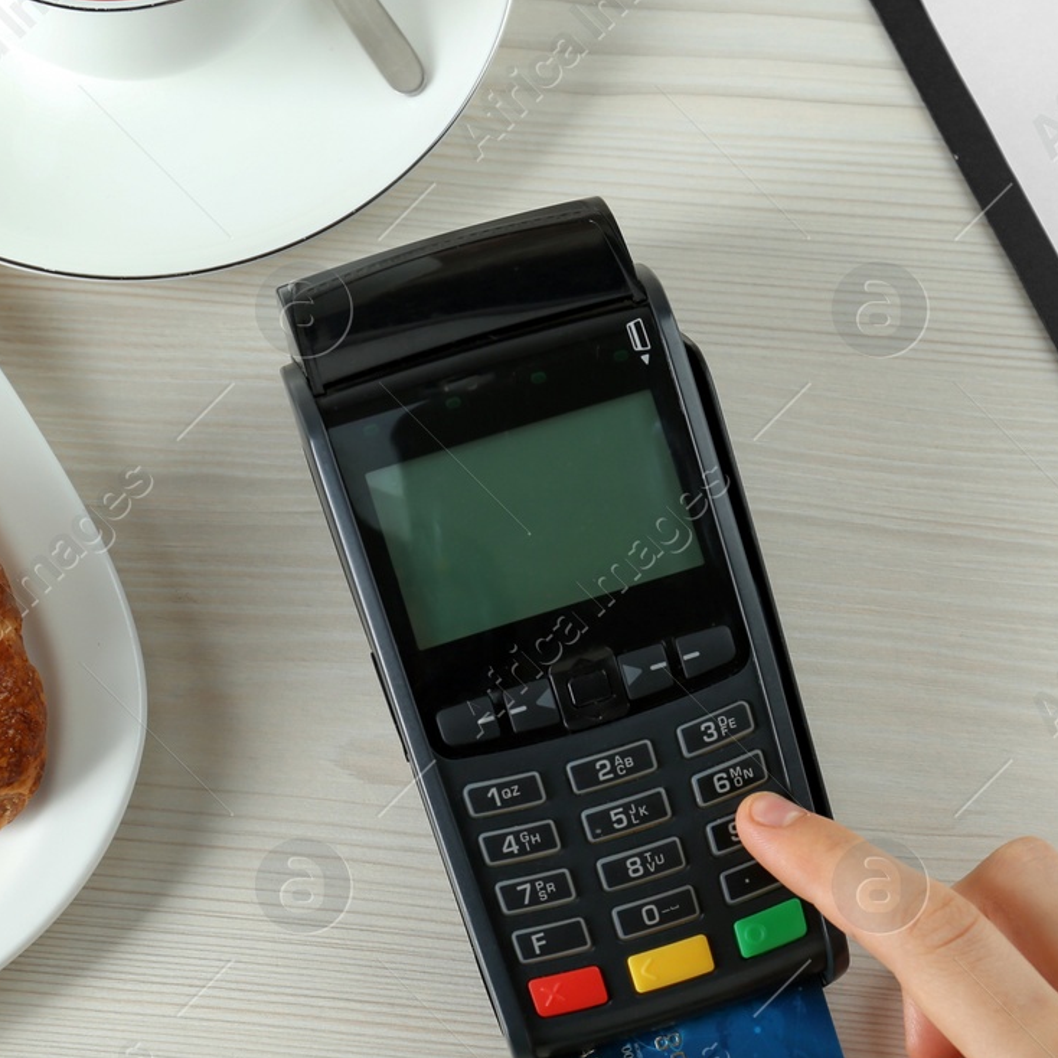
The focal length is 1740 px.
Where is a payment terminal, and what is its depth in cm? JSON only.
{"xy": [565, 621], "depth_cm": 31.5}
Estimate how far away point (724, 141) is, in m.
0.374
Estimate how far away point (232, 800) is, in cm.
35.2
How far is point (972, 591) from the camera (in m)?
0.366
